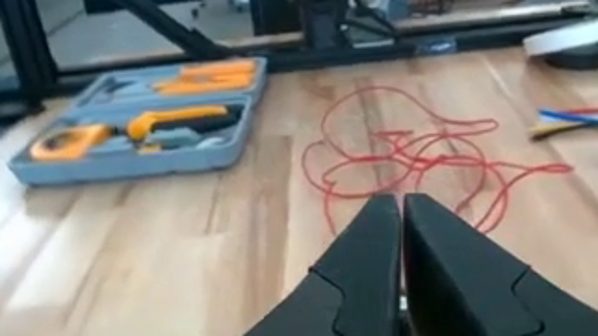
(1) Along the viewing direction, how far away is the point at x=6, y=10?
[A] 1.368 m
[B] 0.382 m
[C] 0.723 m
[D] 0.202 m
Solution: [C]
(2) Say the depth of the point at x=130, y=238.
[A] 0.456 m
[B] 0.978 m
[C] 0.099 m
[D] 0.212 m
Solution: [A]
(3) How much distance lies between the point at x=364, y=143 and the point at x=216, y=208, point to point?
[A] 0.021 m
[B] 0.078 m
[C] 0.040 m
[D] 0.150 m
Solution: [D]
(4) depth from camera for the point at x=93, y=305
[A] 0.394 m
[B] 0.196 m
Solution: [A]
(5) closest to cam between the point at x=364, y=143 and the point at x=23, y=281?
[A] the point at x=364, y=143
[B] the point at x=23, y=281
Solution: [B]
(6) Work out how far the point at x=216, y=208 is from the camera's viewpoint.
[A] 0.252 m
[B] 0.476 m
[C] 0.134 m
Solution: [B]
